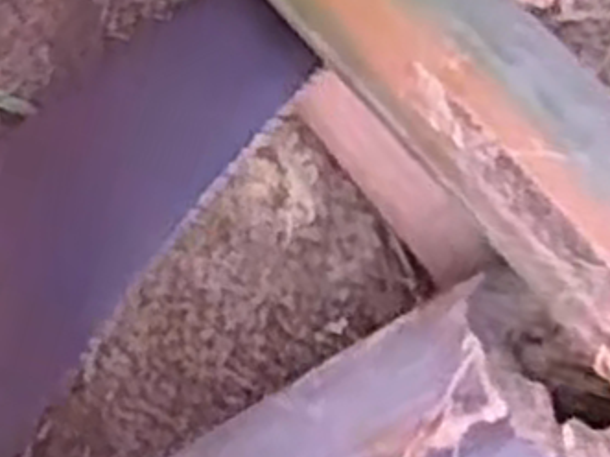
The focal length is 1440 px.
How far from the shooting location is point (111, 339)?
24.35 inches

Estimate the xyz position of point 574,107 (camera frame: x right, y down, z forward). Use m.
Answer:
(0.084, -0.039, 0.468)

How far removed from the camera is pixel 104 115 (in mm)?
635

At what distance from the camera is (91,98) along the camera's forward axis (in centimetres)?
63.9

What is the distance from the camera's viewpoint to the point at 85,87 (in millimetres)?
643

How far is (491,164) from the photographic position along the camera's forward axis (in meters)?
0.469

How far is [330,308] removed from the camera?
0.629 meters

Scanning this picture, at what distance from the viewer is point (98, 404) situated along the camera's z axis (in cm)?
61.0

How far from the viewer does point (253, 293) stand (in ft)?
2.066

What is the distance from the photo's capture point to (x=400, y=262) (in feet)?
2.090
